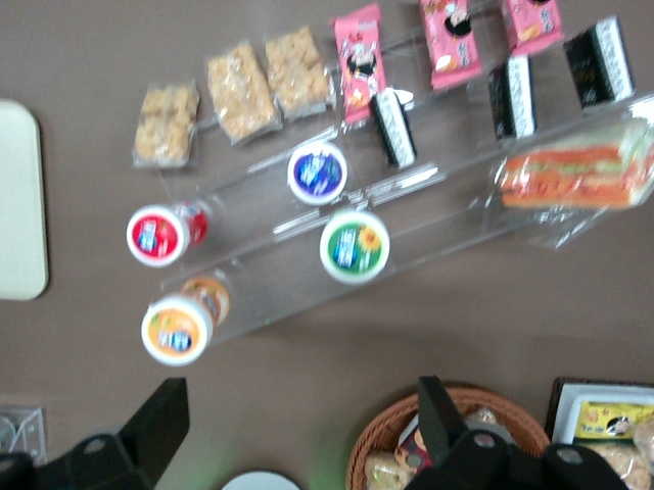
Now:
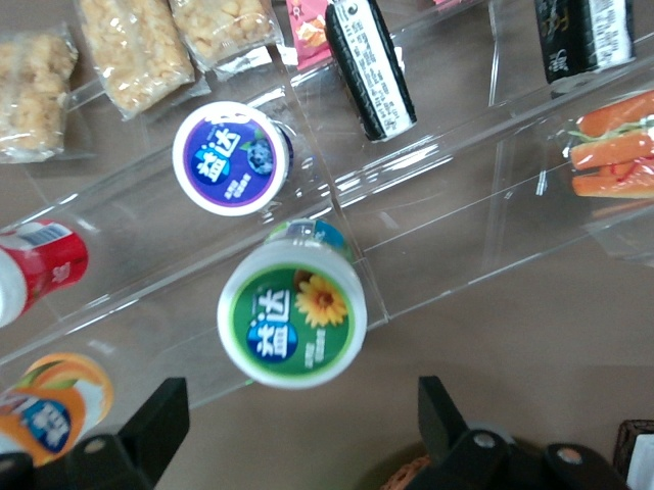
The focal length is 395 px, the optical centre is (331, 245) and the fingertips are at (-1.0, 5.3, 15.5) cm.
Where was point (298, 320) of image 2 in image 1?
[357, 248]
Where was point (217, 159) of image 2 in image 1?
[310, 173]
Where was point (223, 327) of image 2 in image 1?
[323, 251]
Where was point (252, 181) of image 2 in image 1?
[328, 185]
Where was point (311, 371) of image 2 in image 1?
[361, 272]
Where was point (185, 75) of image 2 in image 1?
[275, 119]
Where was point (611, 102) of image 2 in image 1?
[523, 154]
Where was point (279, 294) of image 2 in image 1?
[350, 235]
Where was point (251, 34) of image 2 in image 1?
[318, 97]
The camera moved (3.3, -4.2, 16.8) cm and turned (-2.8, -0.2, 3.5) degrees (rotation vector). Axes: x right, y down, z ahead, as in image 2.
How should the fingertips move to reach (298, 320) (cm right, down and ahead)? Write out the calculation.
In image 1: (357, 248)
Lens distortion: small
Corrected for the turn = (357, 248) rotated by (2.8, 0.2, -3.5) degrees = (358, 227)
Parallax in y = 227 - 320 = -93 px
Pixels from centre = 227 - 245 = -18 px
Depth = (focal length * move down - pixels from centre * move ahead) / parallax = (395 * (-4.2) - (-18) * 16.8) / (-93) = (-1659 - (-302.4)) / (-93) = -1356.6 / (-93) = 14.6 cm
Right of the camera = (x - centre x) * depth / focal length = (298 - 331) * 14.6 / 395 = -1.2 cm
Down from the camera = (y - centre y) * depth / focal length = (320 - 245) * 14.6 / 395 = 2.8 cm
Offset = (right, down, depth) - fingertips = (-1.2, 2.8, 14.6) - (-1.0, 5.3, 15.5) = (-0.2, -2.5, -0.9) cm
Between the fingers? no
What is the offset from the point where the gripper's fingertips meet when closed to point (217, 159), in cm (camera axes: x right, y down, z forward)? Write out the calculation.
In image 1: (310, 173)
Lens distortion: small
Corrected for the turn = (310, 173) rotated by (2.8, 0.2, -3.5) degrees = (306, 154)
Parallax in x = 306 - 217 = 89 px
Pixels from centre = 306 - 331 = -25 px
Depth = (focal length * move right - pixels from centre * move ahead) / parallax = (395 * 3.3 - (-25) * 16.8) / 89 = (1303.5 - (-420)) / 89 = 1723.5 / 89 = 19.4 cm
Right of the camera = (x - centre x) * depth / focal length = (217 - 331) * 19.4 / 395 = -5.6 cm
Down from the camera = (y - centre y) * depth / focal length = (159 - 245) * 19.4 / 395 = -4.2 cm
Offset = (right, down, depth) - fingertips = (-5.6, -4.2, 19.4) - (-1.0, 5.3, 15.5) = (-4.6, -9.5, 3.9) cm
Between the fingers? no
